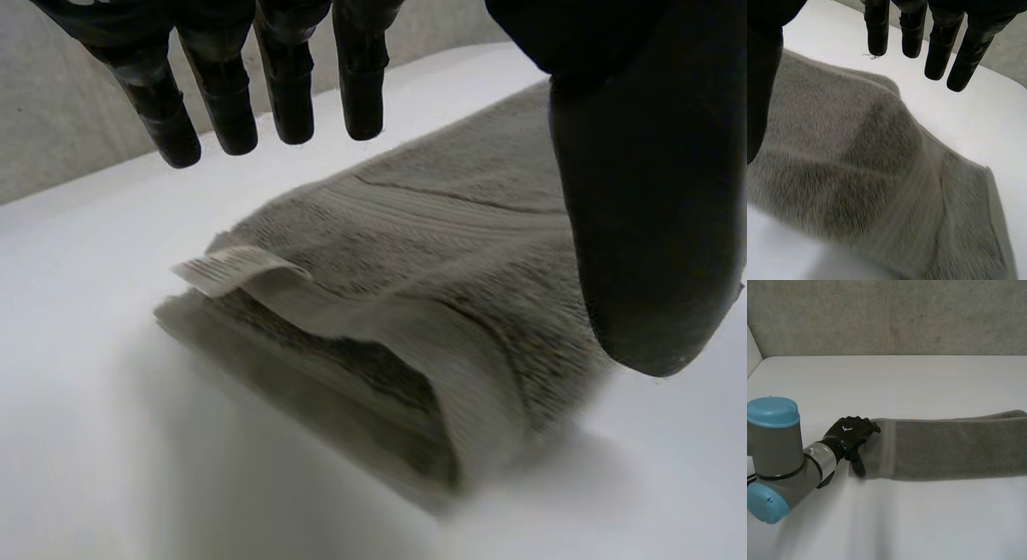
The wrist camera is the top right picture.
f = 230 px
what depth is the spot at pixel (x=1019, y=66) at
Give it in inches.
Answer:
23.2
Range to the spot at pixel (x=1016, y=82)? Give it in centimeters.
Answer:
60.8
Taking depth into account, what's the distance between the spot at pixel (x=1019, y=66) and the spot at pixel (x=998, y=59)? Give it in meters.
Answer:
0.050
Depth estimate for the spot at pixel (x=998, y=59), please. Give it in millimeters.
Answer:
599
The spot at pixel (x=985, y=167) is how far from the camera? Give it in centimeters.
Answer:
32.1
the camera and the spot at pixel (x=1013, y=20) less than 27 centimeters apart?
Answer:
no
